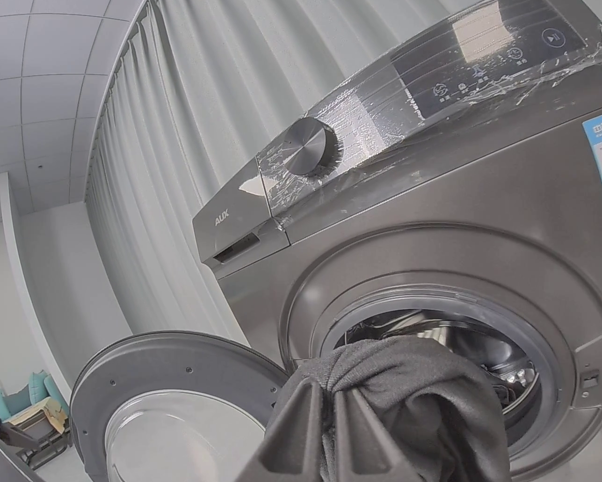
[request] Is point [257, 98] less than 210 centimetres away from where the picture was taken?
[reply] Yes
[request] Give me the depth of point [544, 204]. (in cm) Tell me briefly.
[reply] In this image, the depth of point [544, 204] is roughly 13.6 centimetres.
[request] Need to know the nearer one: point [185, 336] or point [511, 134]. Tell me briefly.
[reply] Of point [185, 336] and point [511, 134], nearest the camera position is point [511, 134].
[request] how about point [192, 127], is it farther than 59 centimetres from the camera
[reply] Yes
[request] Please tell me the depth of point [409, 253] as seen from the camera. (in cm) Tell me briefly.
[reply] The camera is separated from point [409, 253] by 22.4 centimetres.
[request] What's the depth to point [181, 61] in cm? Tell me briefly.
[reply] From where the picture was taken, point [181, 61] is about 113.6 centimetres away.
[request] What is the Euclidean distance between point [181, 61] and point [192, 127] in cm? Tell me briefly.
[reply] A string stretched from point [181, 61] to point [192, 127] would measure 42.3 centimetres.
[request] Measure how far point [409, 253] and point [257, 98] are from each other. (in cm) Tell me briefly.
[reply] A string stretched from point [409, 253] to point [257, 98] would measure 95.4 centimetres.
